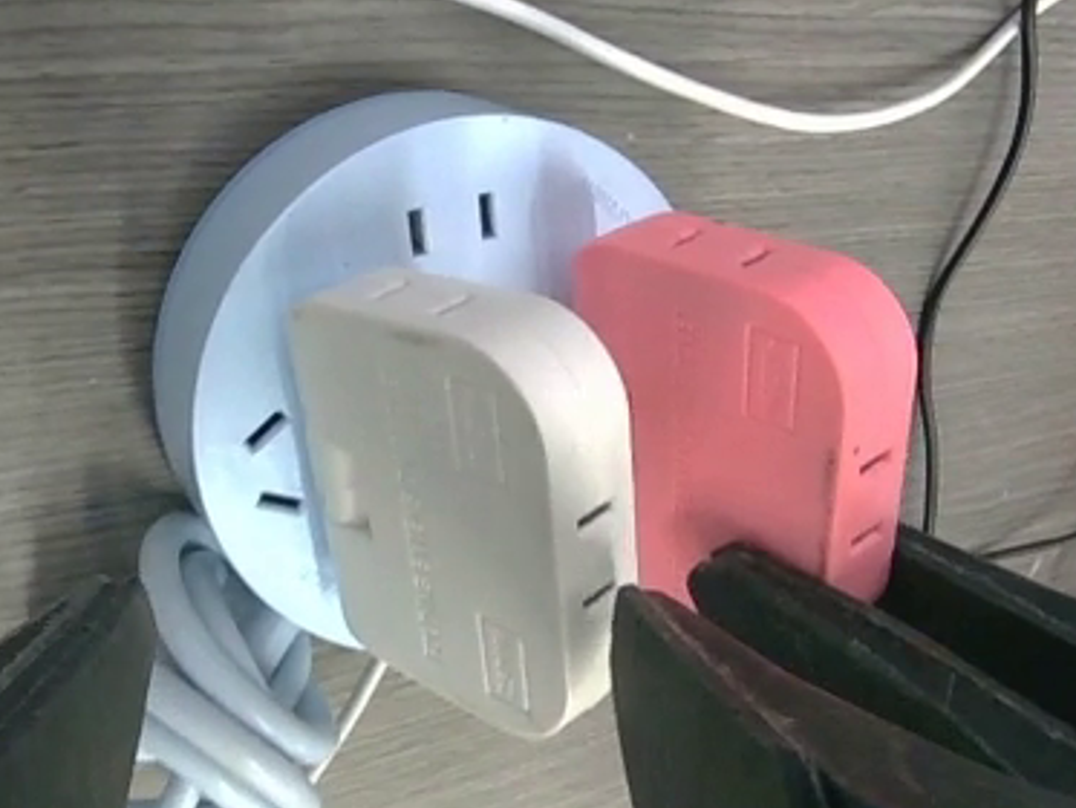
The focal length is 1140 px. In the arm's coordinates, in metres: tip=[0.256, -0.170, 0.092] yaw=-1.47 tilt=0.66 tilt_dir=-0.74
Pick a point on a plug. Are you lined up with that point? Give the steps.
Plug: pixel (465, 408)
Spot straight below the gripper: (236, 471)
Offset right in the picture ~ 0.015 m
Offset up in the picture ~ 0.024 m
Picture right, in the arm's axes = (cos(yaw), sin(yaw)) = (cos(-1.47), sin(-1.47)) = (0.101, -0.995)
Picture up, in the arm's axes = (-sin(yaw), cos(yaw)) = (0.995, 0.101)
Move = offset right * picture right + offset up * picture up = 0.015 * (0.101, -0.995) + 0.024 * (0.995, 0.101) = (0.025, -0.013) m
Target = tip + move = (0.256, -0.170) + (0.025, -0.013) = (0.281, -0.183) m
Length of the move = sqrt(0.025**2 + (-0.013)**2) = 0.028 m
Lined up (within 0.02 m)? 0.028 >= 0.02, so no
